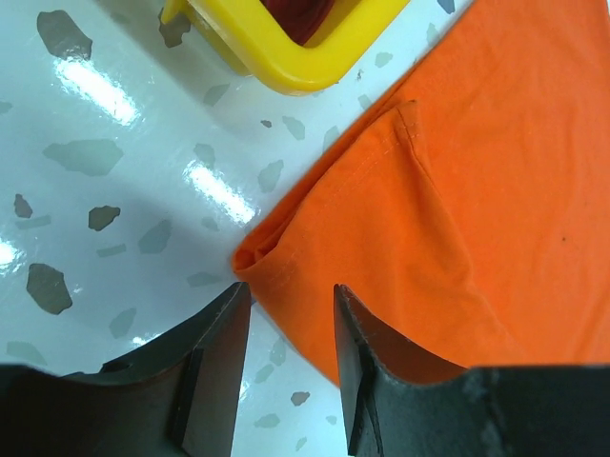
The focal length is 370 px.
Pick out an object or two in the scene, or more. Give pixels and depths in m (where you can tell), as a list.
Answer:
- orange shirt (457, 219)
- tabletop (115, 210): 0.146 m

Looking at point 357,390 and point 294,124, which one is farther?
point 294,124

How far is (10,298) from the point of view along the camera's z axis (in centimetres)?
13.5

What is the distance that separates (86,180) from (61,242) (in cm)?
2.5

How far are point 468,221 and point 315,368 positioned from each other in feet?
0.432

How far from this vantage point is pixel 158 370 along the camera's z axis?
0.225ft

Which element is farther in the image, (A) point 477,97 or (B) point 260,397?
(A) point 477,97

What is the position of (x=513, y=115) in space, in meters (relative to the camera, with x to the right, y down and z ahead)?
(0.131, -0.076, 0.240)

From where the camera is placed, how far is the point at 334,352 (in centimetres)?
20.2

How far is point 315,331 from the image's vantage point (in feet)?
0.640

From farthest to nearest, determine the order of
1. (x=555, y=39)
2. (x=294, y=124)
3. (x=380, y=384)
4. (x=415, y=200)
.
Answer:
(x=555, y=39)
(x=415, y=200)
(x=294, y=124)
(x=380, y=384)

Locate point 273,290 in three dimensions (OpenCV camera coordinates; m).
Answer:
(-0.018, 0.028, 0.176)

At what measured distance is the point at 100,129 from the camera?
0.140 meters

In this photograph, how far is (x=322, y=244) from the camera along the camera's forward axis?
18.8 cm

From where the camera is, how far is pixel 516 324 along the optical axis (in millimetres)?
276

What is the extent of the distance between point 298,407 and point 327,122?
0.493ft

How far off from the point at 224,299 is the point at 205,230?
0.165 ft

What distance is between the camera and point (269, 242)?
0.566 ft
